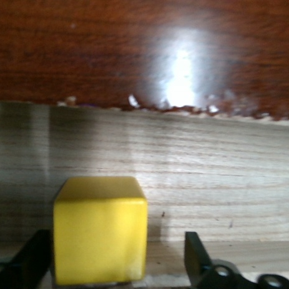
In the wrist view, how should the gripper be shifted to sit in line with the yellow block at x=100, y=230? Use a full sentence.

Pointing the fingers straight at the yellow block at x=100, y=230 calls for a shift of 0.8 centimetres to the left and 2.3 centimetres up.

